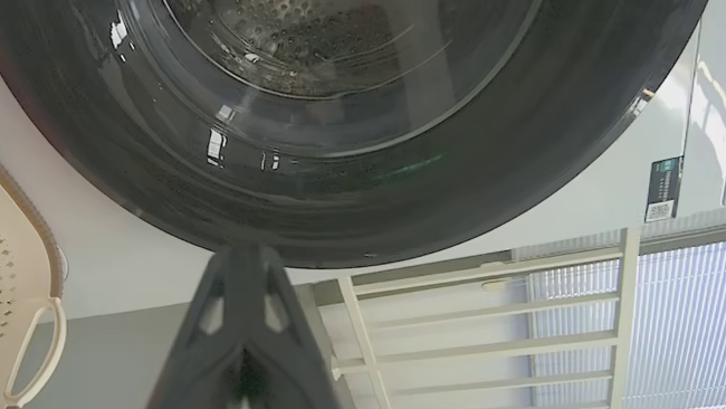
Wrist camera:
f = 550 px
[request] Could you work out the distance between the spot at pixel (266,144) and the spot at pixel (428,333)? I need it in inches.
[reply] 66.6 inches.
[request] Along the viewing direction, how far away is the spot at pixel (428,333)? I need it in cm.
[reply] 203.3 centimetres.
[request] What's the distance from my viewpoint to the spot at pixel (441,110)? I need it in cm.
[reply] 45.4 centimetres.
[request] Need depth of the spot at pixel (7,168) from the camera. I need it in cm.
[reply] 46.6 centimetres.
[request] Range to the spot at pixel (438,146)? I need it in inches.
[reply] 17.9 inches.
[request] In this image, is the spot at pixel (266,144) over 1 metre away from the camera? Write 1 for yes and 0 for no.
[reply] 0
